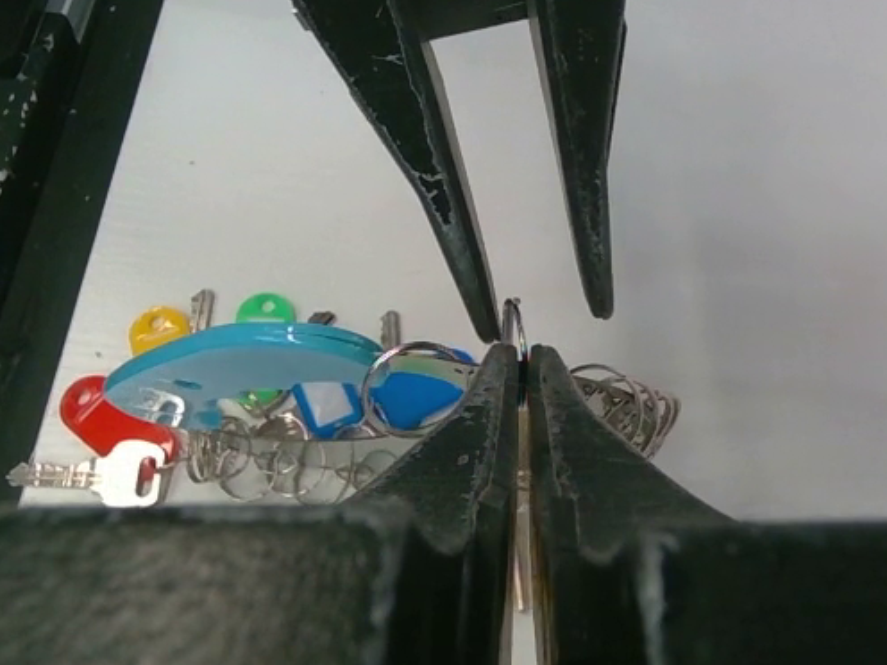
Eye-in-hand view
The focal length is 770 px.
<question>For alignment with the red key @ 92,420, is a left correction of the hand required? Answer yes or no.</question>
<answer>yes</answer>
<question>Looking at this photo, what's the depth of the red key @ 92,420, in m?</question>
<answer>roughly 0.282 meters</answer>
